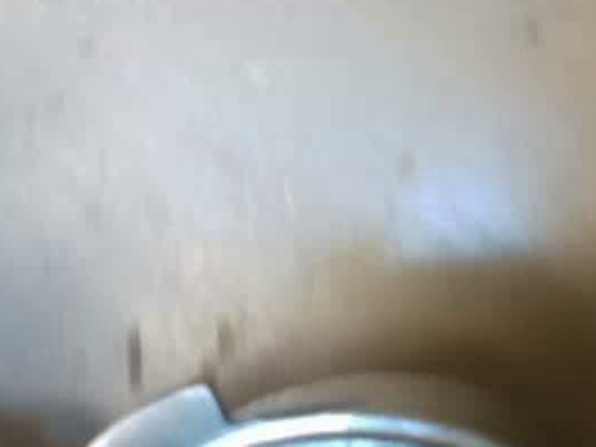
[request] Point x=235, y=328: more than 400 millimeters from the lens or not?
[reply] Nope.
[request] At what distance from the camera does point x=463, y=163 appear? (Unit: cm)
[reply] 14.6 centimeters.
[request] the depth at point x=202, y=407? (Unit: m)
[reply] 0.110 meters.
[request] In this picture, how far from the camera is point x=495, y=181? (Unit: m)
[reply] 0.145 meters.
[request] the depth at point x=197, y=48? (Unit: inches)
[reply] 5.9 inches.
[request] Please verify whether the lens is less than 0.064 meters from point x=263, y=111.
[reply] Nope.
